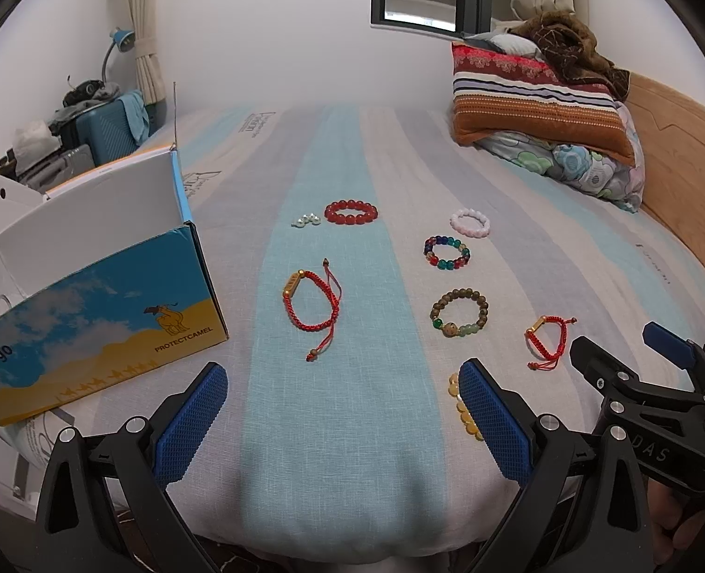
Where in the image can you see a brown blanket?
(568, 42)

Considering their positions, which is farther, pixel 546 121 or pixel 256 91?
pixel 256 91

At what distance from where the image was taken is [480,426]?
86 millimetres

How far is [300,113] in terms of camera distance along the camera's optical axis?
37.56 inches

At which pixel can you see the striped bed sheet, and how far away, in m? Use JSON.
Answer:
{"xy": [340, 424], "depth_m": 0.187}

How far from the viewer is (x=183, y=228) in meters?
0.15

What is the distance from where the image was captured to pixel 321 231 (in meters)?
0.36

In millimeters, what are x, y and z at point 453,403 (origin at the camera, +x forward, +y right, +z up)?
(201, 80, -91)

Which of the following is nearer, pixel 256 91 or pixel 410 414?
pixel 410 414

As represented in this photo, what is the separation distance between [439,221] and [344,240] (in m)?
0.15

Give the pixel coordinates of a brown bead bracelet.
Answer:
(459, 313)

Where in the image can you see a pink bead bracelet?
[469, 221]

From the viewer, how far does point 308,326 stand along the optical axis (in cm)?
24.4

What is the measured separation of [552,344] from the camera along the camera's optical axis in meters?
0.24

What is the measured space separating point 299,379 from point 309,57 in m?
1.26

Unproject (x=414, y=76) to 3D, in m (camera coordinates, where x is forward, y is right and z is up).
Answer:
(0.990, 0.280, 0.921)

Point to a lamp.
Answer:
(121, 39)

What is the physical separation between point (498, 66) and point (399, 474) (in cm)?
114.4

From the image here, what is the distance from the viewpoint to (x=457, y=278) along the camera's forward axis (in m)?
0.31

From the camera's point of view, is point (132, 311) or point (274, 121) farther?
point (274, 121)

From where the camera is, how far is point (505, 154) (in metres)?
0.80

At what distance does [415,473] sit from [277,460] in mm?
94

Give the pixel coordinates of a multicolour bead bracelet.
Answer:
(446, 252)
